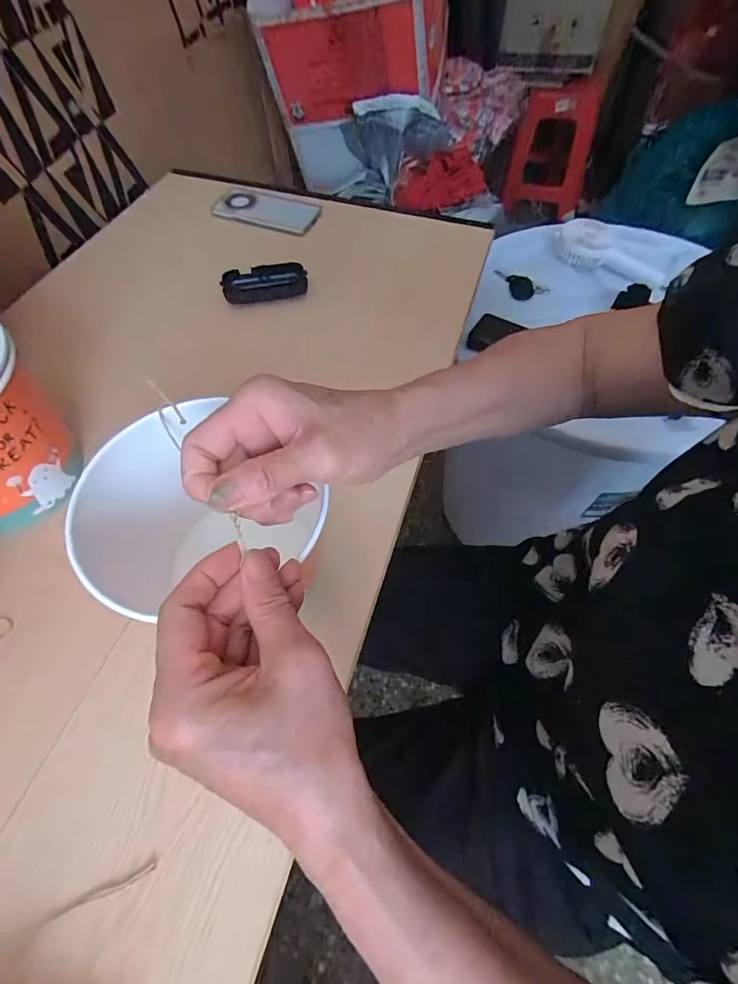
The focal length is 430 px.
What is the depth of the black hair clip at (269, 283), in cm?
57.9
